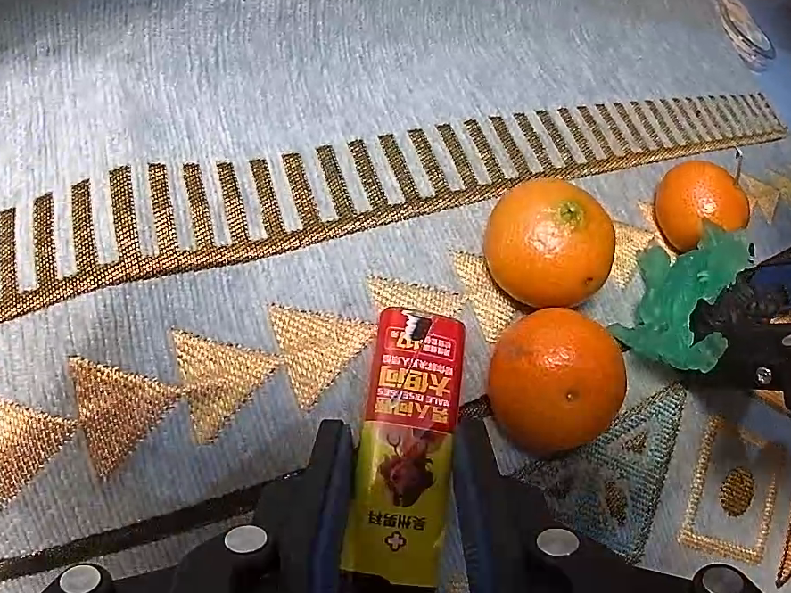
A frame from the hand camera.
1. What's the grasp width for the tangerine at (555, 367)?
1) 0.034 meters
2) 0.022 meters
1)
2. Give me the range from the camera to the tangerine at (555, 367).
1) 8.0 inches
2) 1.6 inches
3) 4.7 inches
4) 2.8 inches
3)
